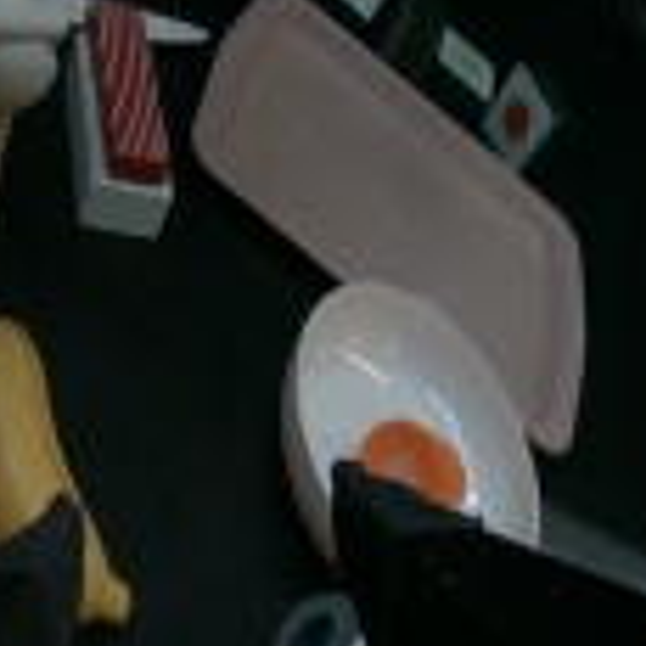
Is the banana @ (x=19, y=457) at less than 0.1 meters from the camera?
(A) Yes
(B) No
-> (B) No
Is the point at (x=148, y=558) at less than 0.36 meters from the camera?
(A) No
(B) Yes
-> (B) Yes
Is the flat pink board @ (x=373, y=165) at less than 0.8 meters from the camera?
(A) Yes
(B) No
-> (A) Yes
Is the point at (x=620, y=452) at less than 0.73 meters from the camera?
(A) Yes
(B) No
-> (A) Yes
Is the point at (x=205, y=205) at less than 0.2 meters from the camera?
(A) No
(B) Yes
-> (A) No
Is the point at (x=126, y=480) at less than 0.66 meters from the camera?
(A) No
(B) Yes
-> (B) Yes
